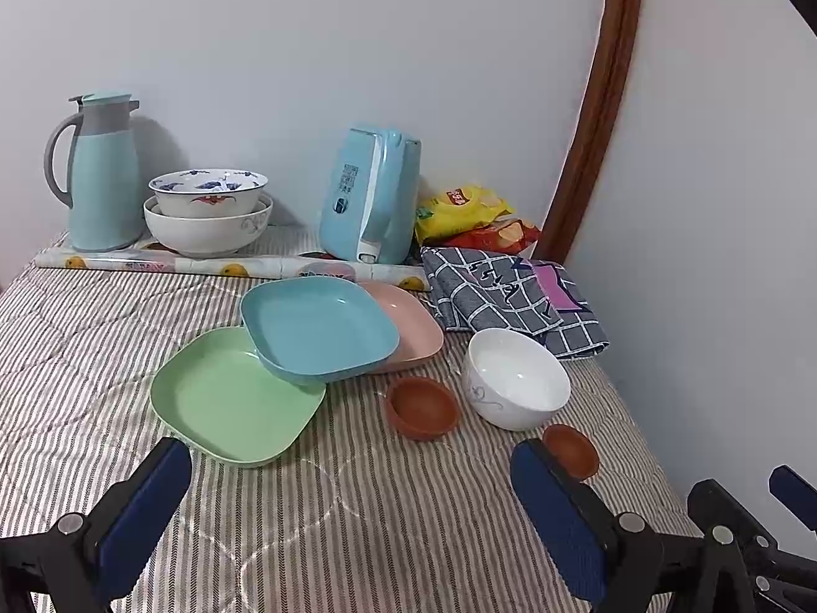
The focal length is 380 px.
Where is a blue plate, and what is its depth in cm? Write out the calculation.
Position in the image: (311, 327)
Opposite edges: (252, 339), (388, 317)
Span in the image = sqrt((388 - 252)^2 + (339 - 317)^2) = 138 px
Physical span: about 13.7 cm
Depth = focal length * physical span / span in the image = 380 * 13.7 / 138 = 37.7 cm
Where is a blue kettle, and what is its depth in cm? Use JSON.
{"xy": [370, 207], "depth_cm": 49.7}
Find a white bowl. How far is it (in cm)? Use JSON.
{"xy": [515, 383], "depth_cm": 40.0}
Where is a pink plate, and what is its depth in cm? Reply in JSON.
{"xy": [421, 339], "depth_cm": 44.5}
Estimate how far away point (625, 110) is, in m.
0.502
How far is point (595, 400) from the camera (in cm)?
43.4
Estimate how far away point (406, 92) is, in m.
0.550
